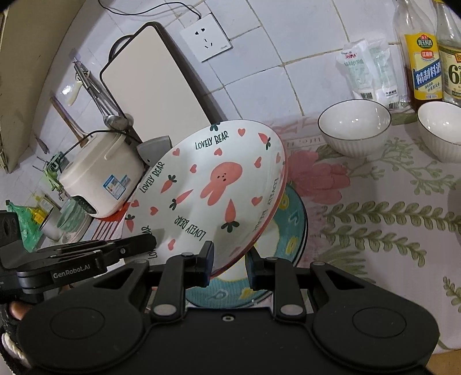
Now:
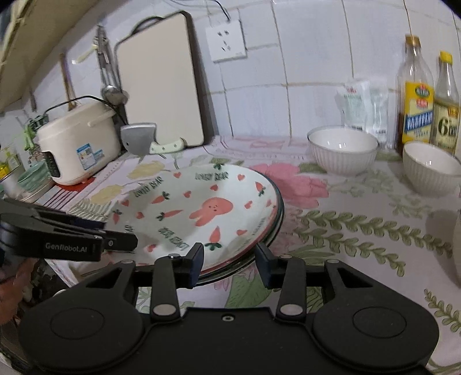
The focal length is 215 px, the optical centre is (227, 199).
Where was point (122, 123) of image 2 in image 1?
[136, 142]
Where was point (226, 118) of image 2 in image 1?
[234, 111]
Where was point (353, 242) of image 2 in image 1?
[377, 235]
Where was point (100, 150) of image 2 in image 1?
[125, 176]
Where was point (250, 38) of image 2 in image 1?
[228, 28]
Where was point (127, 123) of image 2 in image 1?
[141, 141]
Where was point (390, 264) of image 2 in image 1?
[412, 254]
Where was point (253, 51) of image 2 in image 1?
[237, 40]
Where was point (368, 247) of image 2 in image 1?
[391, 239]
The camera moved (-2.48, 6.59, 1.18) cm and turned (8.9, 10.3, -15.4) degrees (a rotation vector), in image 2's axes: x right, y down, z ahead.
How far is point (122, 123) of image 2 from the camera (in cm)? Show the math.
Match in image 1: (136, 142)
Lens distortion: too large to triangulate
Depth ≈ 59.1 cm
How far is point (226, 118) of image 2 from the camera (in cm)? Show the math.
Match in image 1: (234, 111)
Lens distortion: too large to triangulate
Depth ≈ 51.3 cm
